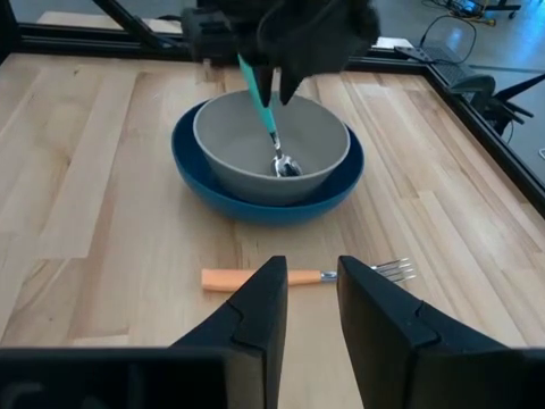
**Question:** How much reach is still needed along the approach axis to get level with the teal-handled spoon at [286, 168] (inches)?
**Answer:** 13.2 inches

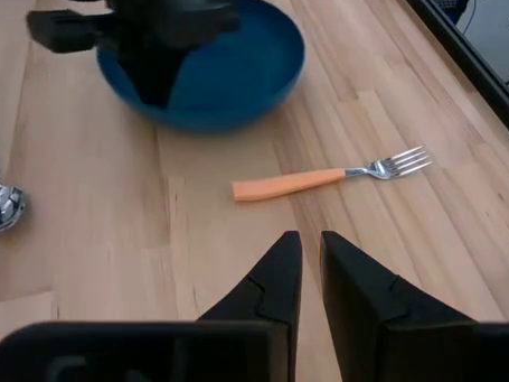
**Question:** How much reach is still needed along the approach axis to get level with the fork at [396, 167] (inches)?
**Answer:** 10.2 inches

